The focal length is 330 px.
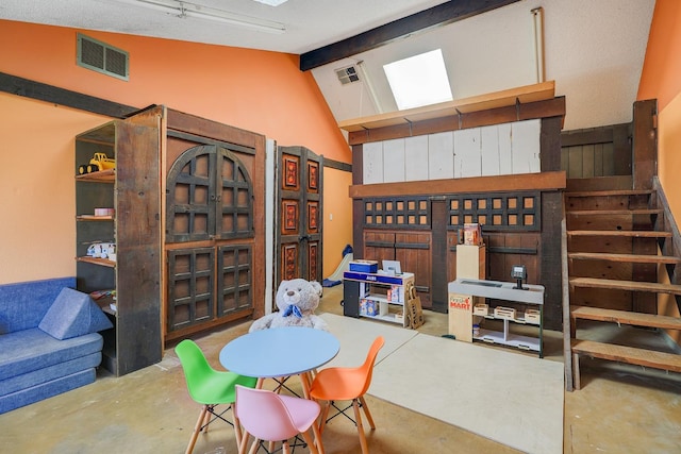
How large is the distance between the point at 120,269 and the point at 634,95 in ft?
21.9

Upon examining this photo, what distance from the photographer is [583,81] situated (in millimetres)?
4691

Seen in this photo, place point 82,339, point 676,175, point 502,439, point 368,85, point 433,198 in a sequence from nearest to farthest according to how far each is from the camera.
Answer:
point 502,439 < point 82,339 < point 676,175 < point 433,198 < point 368,85

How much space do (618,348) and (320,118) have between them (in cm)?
589

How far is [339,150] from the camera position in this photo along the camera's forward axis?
7.32 m

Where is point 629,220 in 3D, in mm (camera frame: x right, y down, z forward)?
(3533, -78, 3980)

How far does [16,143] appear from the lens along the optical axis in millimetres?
2846

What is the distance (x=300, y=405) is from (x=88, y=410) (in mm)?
1752

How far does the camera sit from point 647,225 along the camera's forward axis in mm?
3885

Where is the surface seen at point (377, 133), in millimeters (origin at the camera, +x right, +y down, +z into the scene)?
(582, -1486, 5164)

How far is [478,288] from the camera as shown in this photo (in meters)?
3.46

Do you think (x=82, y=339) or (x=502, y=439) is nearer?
(x=502, y=439)

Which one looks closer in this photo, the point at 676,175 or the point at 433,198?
the point at 676,175

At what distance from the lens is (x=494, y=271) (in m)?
4.29

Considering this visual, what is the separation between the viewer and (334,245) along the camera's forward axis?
6.96 metres

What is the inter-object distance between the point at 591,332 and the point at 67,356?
513cm

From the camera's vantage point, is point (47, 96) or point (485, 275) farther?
point (485, 275)

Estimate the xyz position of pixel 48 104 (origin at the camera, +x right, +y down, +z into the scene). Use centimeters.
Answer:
(-270, -113, 301)

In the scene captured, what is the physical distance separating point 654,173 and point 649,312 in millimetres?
1643

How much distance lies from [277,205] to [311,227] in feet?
2.99

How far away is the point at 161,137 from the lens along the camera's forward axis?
3215 millimetres

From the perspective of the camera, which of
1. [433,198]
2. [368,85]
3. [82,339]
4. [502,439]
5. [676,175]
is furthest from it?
[368,85]

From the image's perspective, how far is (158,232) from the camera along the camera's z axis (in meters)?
3.08
